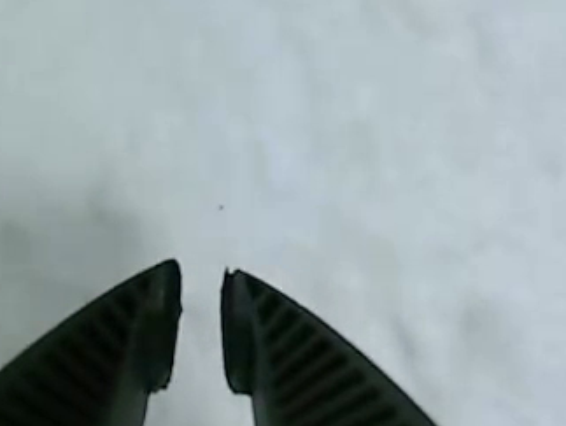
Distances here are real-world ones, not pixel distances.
### Kindly provide the distance between pixel column 554, row 156 and pixel column 70, row 44. No need to be exact. Spell it out.
One hundred one millimetres.

### Range to pixel column 95, row 11? No need to be exact. Spell it out.
One hundred fifty-seven millimetres.

### What's the distance to pixel column 214, row 48 from the camera position? No need to be exact. Spell it out.
One hundred fifty-nine millimetres.

### What distance is pixel column 540, row 137 from the camera at? No need to be exact. Spell it out.
One hundred sixty-five millimetres.

### the depth at pixel column 202, row 360? No need to be exact. Spell it out.
One hundred fifty-nine millimetres.

### What is the Euclidean distance between pixel column 447, row 269 and pixel column 95, row 11? No need to be exact. Spell it out.
Eighty-eight millimetres.

